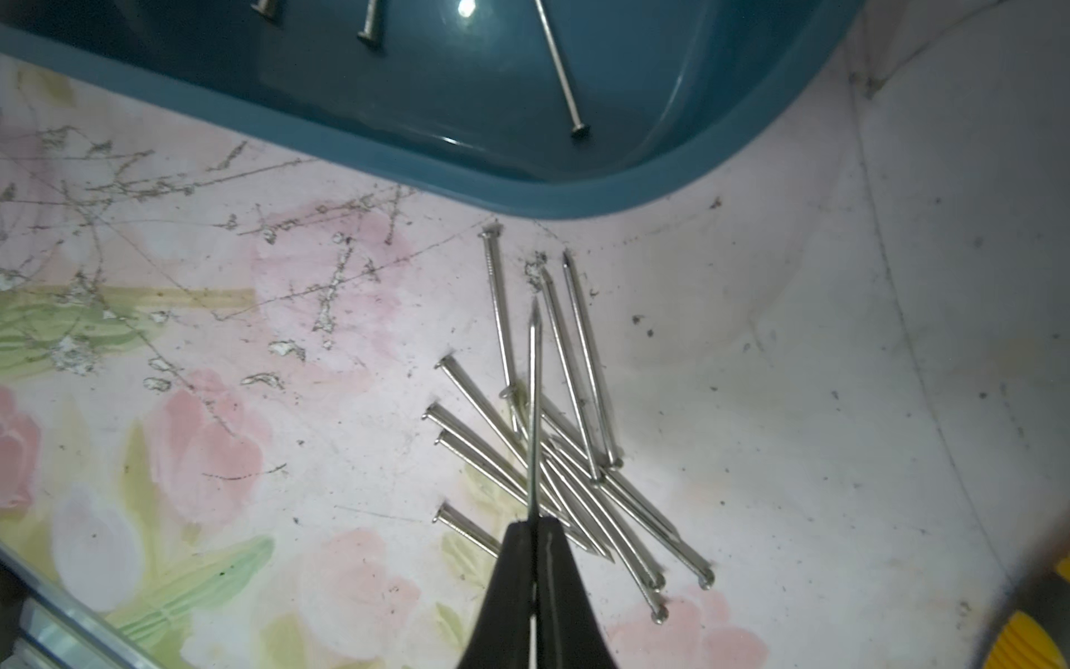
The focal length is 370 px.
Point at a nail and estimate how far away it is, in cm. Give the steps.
Position in the image: (577, 300)
Edge pixels: (565, 250), (616, 468)
Apparent span = √((616 - 565)² + (468 - 250)²) = 224 px
Physical span ≈ 7.7 cm
Distance = focal length · physical span / apparent span = 370 · 7.7 / 224 = 12.7 cm
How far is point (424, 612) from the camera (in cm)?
16.5
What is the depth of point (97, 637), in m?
0.204
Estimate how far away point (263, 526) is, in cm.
17.4
